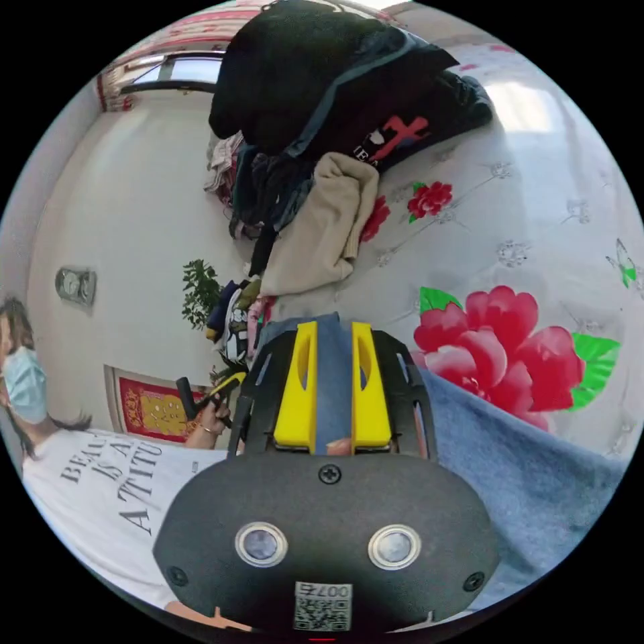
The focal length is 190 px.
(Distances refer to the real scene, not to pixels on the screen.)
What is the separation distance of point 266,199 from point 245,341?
24.14 inches

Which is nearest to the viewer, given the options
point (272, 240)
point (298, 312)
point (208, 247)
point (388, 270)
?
point (388, 270)

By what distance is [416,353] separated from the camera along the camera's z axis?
0.225 meters

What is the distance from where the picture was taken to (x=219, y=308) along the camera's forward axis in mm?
790

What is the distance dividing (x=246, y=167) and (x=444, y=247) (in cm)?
68.9

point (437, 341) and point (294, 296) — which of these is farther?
point (294, 296)

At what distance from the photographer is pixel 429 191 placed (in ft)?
0.820

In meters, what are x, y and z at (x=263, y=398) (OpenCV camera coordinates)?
(-0.025, 0.029, 0.072)

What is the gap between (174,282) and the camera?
117.3cm

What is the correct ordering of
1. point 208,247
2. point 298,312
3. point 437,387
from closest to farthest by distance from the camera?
point 437,387, point 298,312, point 208,247

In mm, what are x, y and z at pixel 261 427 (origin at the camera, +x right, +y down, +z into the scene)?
(-23, 37, 62)

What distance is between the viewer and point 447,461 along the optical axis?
0.148m

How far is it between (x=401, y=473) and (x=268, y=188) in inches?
30.73

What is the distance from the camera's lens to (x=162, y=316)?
1.148m

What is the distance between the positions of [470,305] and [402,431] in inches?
7.72

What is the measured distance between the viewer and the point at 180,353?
126.9cm

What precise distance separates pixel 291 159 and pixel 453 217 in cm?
51.5

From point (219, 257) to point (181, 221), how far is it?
1.486 ft

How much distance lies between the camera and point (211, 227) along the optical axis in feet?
4.178

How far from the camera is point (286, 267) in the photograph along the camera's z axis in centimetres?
63.5

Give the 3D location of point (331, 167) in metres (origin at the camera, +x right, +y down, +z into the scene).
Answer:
(0.019, -0.381, 0.353)

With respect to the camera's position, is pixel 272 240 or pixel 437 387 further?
pixel 272 240
